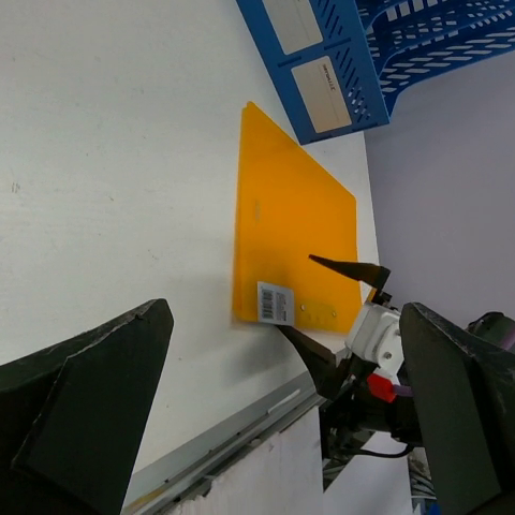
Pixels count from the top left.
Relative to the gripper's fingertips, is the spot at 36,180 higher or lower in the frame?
Higher.
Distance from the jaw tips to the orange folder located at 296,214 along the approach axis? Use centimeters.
31.0 cm.
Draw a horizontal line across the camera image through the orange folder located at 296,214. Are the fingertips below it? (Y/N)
Y.
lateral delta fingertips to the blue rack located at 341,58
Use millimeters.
Right by 51 mm.
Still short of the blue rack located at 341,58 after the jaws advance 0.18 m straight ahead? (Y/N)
Y.
